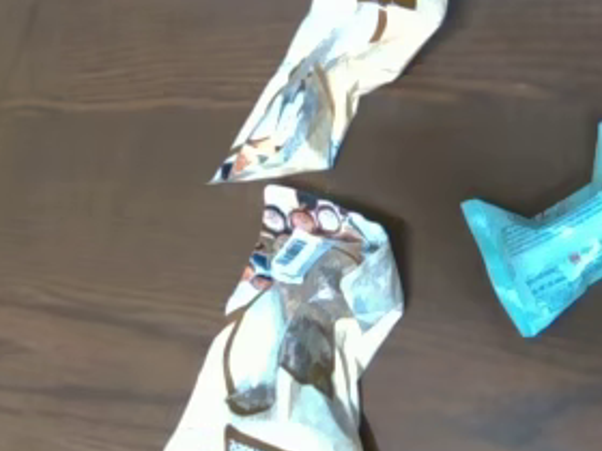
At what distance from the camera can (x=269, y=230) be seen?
507 mm

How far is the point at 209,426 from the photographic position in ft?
1.525

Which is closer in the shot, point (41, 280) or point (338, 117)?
point (338, 117)

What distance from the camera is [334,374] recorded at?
0.441 meters

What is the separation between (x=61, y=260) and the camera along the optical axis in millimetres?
573

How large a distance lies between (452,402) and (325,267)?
10.9 centimetres

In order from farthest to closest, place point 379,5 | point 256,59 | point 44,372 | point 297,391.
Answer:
point 256,59 > point 44,372 > point 379,5 > point 297,391

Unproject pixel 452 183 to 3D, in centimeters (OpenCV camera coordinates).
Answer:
(9.9, -2.9, 48.6)

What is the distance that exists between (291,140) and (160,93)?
0.566 feet

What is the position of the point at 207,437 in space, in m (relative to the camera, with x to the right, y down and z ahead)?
(-0.063, 0.139, 0.463)

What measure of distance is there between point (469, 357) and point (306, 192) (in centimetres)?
15.1

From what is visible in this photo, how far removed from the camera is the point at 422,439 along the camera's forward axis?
435 mm

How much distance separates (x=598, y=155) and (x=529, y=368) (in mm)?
131

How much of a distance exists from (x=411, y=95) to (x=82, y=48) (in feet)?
1.100

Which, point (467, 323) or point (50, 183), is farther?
point (50, 183)

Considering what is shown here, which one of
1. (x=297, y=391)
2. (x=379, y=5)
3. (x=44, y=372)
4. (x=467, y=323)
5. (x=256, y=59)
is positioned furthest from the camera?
(x=256, y=59)

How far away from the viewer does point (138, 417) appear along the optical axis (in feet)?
1.638

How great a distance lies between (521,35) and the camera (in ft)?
1.674

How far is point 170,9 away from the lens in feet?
2.094

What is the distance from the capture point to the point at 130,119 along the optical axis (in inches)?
23.86

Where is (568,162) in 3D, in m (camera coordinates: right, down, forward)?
(0.167, -0.041, 0.467)

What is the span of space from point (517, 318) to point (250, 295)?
0.172m

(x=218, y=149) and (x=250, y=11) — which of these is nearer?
(x=218, y=149)
